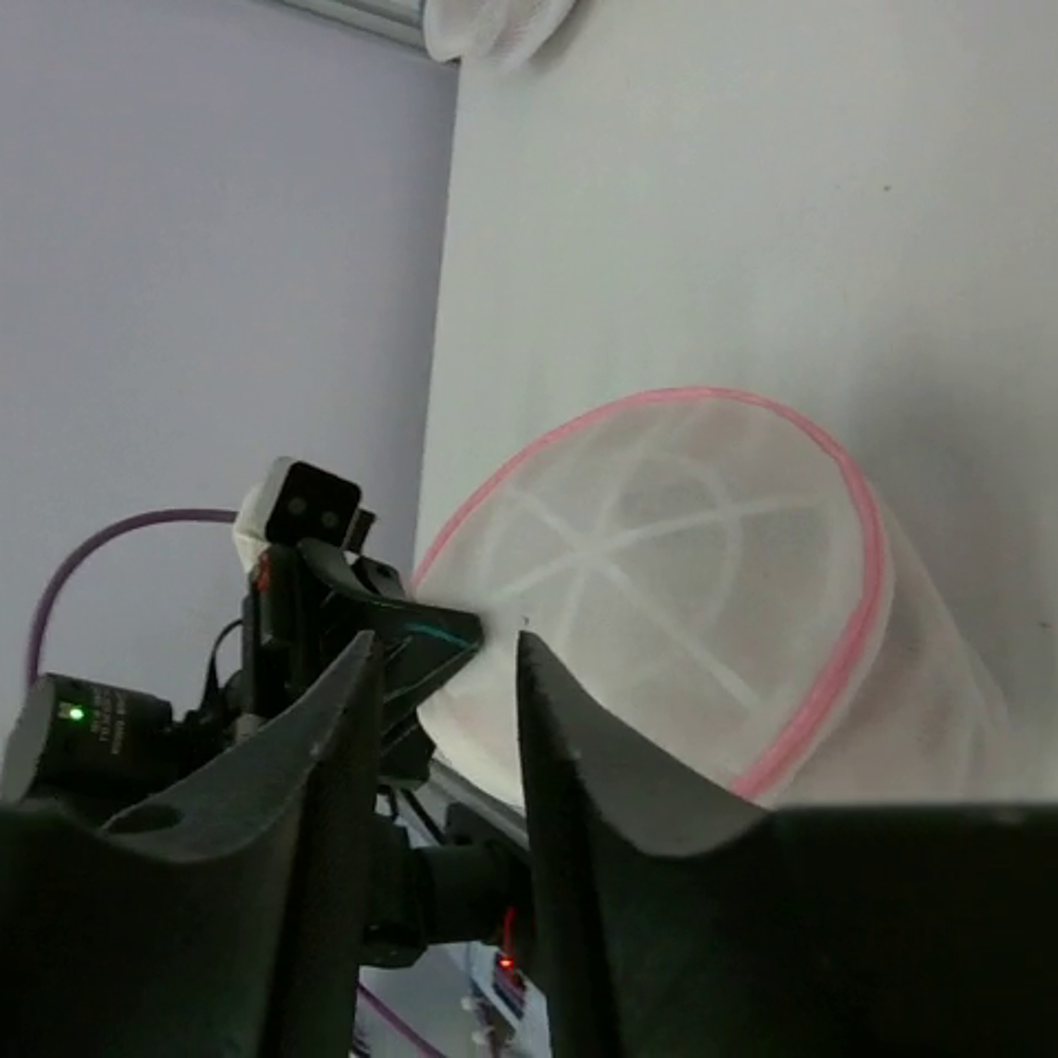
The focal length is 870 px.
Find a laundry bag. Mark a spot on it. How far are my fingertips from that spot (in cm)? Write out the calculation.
Where the fingertips would meet: pixel (445, 651), depth ~ 14.9 cm
Laundry bag: pixel (704, 585), depth ~ 26.6 cm
Ahead = object depth - fingertip depth = 26.6 - 14.9 = 11.7 cm
Right of the fingertips ~ 7.8 cm
Down from the fingertips ~ -0.4 cm
Distance = sqrt(ahead**2 + right**2 + down**2) = sqrt(11.7**2 + 7.8**2 + (-0.4)**2) = 14.1 cm
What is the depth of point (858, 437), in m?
0.357
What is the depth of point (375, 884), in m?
0.531
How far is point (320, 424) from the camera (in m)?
0.878
